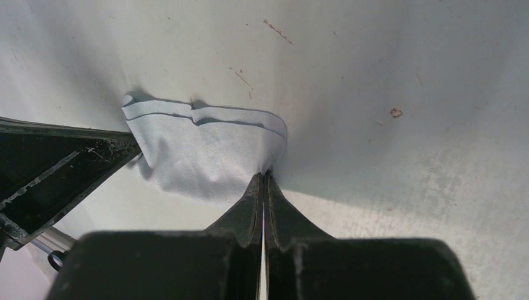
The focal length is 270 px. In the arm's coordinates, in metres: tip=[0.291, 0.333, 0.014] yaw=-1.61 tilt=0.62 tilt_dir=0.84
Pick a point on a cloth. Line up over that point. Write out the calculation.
Cloth: at (208, 146)
Where the gripper would land: (266, 178)
Error right in the image ≈ -0.036 m
Error up in the image ≈ 0.012 m
Image right, in the arm's axes = (cos(yaw), sin(yaw)) = (cos(-1.61), sin(-1.61)) = (-0.039, -0.999)
Image up, in the arm's axes = (-sin(yaw), cos(yaw)) = (0.999, -0.039)
Move = error right × image right + error up × image up = -0.036 × (-0.039, -0.999) + 0.012 × (0.999, -0.039) = (0.013, 0.035) m
Goal = tip + move = (0.291, 0.333) + (0.013, 0.035) = (0.304, 0.368) m
Distance to move = √(0.013² + 0.035²) = 0.037 m
Lined up before moving (within 0.02 m)? 0.037 ≥ 0.02, so no
